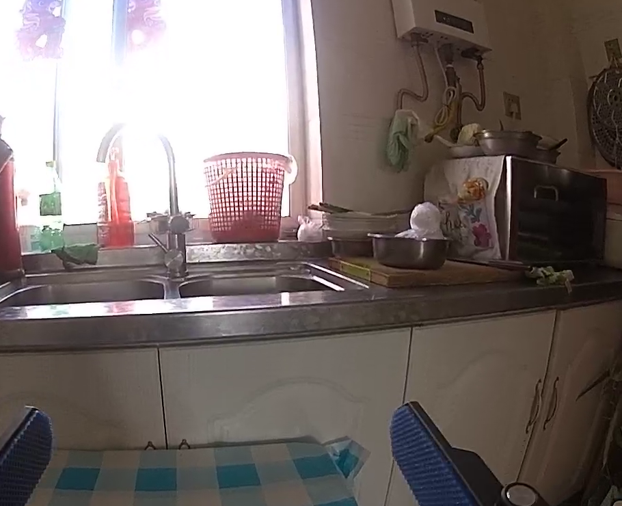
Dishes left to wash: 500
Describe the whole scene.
This is a kitchen with a long metal-edged counter and pale cabinets below a bright window. Bottles and a basket stand by the window, and dishes and a boxy appliance sit to the right. A water heater hangs on the wall, and a blue and white checked surface is in front between the gripper's fingers.

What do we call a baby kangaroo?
A baby kangaroo is called a joey.

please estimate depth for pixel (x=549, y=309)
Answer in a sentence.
The depth is 79 centimeters.

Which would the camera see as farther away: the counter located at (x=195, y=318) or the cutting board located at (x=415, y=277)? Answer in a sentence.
That's the cutting board.

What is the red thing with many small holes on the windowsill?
It is a plastic basket.

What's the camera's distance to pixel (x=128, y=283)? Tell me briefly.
About 88 centimeters from the camera.

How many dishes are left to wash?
There are 500 dishes left to wash.

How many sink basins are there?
There are two sink basins.

